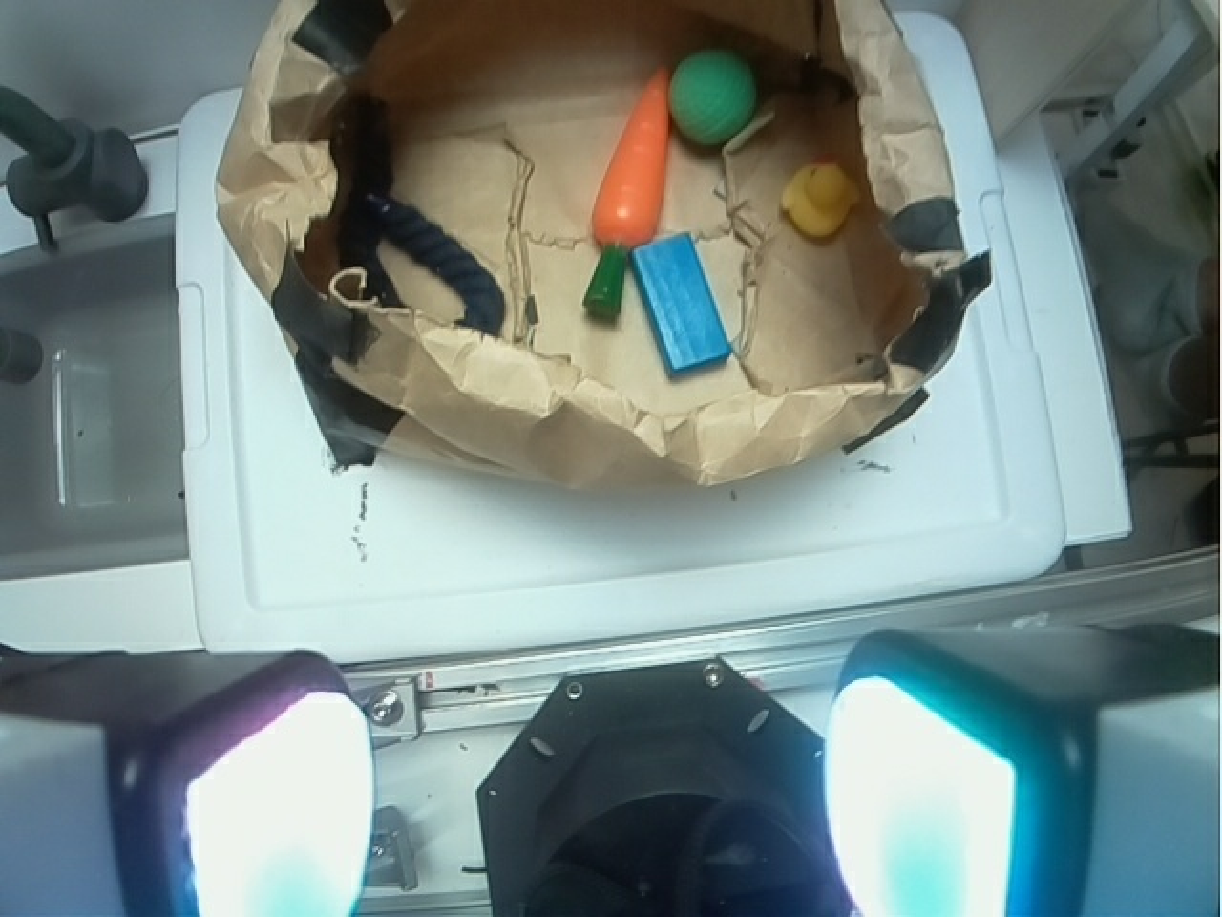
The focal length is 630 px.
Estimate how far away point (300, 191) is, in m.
0.214
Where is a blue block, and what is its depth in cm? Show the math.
Position in the image: (673, 281)
Edges: (659, 242), (700, 365)
Size in pixels = sqrt((700 - 659)^2 + (365 - 242)^2) = 130 px
Real size ≈ 6.0 cm
Depth = focal length * real size / size in pixels = 630 * 6.0 / 130 = 29.1 cm
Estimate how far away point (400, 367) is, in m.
0.185
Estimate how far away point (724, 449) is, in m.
0.188
